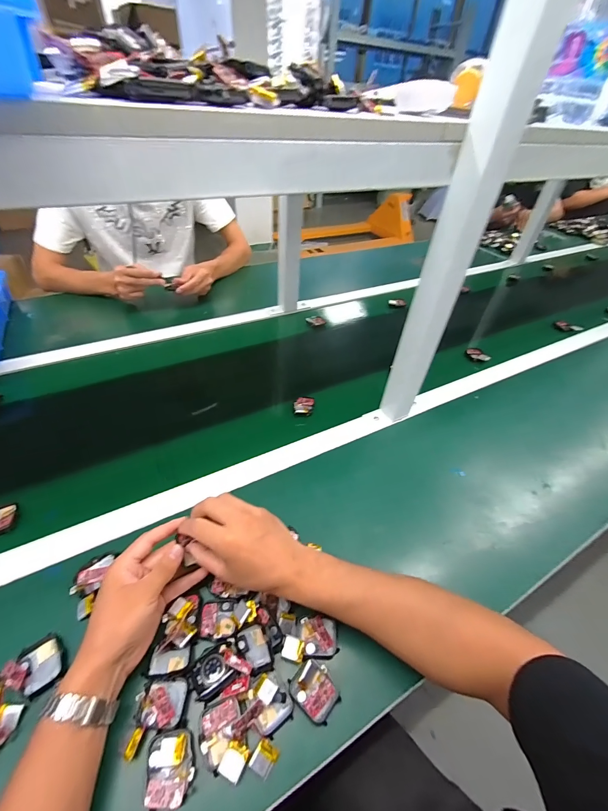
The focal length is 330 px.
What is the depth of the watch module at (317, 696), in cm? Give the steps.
Edges: (298, 669), (332, 709)
Real span ≈ 5.2 cm
Span in the image = √((332 - 298)² + (709 - 669)²) = 52 px
Depth = focal length × real span / span in the image = 330 × 5.2 / 52 = 33.0 cm
